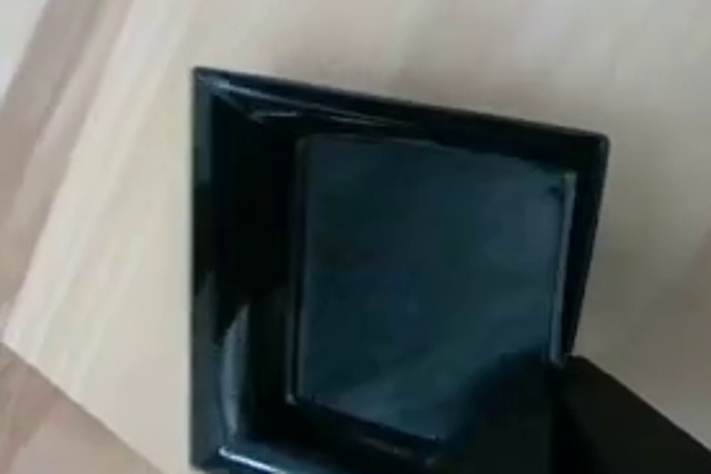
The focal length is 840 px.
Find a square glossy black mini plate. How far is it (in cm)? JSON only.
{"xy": [398, 215], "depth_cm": 11.7}
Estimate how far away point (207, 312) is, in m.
0.123
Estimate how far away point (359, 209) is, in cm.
12.0
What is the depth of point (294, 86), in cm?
11.1
